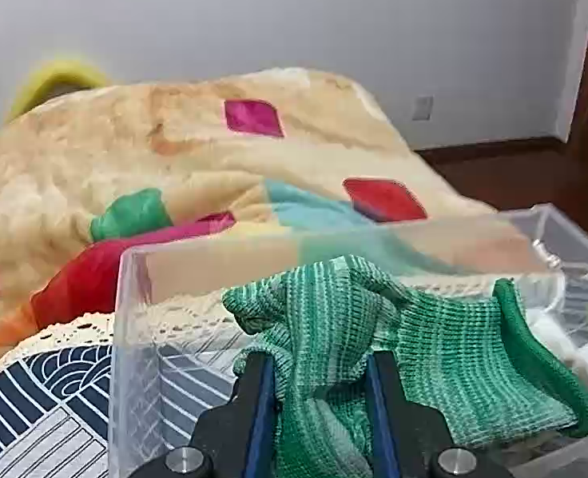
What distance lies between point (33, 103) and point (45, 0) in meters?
0.304

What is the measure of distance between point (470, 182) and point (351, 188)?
55.61 inches

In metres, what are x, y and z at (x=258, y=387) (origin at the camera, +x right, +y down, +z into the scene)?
(-0.008, 0.031, 0.098)

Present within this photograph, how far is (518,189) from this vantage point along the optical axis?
181.8cm

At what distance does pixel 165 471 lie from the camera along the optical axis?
7.2cm

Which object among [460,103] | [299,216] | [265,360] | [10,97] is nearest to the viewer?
[265,360]

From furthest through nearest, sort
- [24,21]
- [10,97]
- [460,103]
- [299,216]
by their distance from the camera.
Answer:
1. [460,103]
2. [10,97]
3. [24,21]
4. [299,216]

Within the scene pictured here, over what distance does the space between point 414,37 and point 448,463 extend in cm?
178.8

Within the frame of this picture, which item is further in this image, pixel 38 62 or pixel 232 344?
pixel 38 62

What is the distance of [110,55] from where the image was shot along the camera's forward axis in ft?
4.286

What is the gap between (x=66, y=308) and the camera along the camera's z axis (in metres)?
0.405

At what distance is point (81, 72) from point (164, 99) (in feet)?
2.472

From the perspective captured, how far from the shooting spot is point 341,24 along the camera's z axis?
1519 millimetres

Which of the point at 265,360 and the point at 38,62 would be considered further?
the point at 38,62

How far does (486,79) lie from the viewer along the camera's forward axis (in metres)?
1.843

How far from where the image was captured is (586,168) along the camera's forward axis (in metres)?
2.014

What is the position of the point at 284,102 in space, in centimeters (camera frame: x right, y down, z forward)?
(-1.6, -21.7, 76.4)

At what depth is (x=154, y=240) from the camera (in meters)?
0.425

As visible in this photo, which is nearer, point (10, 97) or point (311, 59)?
point (10, 97)

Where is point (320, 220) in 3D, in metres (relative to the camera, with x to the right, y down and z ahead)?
(0.025, -0.018, 0.467)

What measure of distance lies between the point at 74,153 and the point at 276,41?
1025mm

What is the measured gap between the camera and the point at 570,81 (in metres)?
1.976

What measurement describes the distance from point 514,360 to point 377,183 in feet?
1.649
